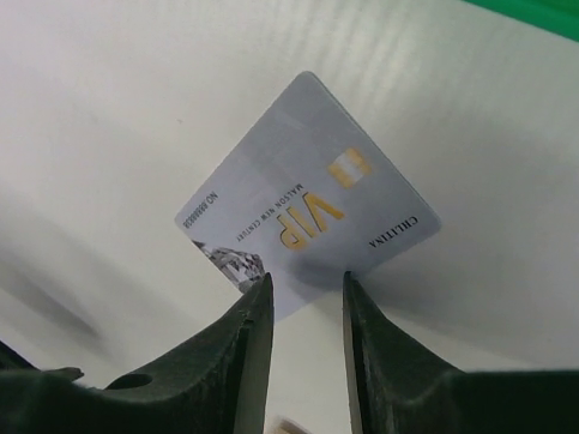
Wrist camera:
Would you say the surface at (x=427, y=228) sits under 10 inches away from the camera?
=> yes
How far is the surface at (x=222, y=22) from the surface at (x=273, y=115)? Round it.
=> approximately 1 inch
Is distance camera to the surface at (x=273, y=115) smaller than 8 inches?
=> yes
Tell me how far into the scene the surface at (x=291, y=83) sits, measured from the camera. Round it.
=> approximately 5 inches
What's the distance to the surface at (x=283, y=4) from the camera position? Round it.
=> approximately 4 inches
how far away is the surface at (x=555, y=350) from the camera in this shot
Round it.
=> approximately 5 inches
